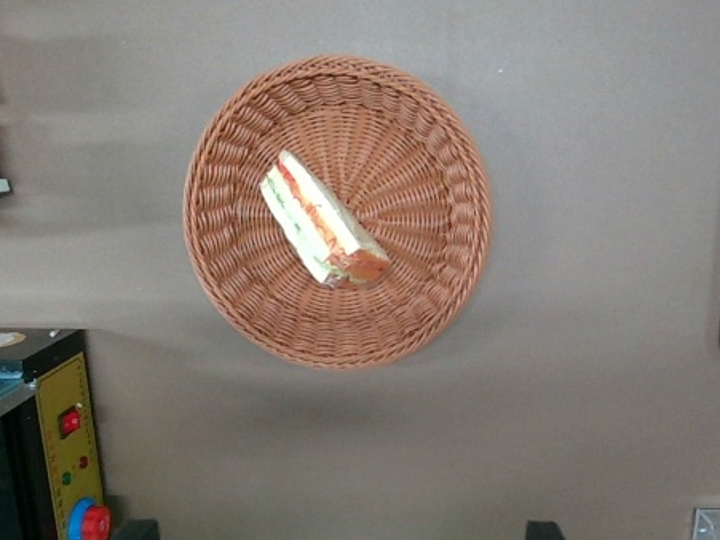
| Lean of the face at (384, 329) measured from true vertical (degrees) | 43 |
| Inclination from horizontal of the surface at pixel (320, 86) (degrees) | 60 |
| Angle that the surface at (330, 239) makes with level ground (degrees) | 42 |
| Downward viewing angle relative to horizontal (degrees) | 80 |
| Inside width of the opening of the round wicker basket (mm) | 274 |
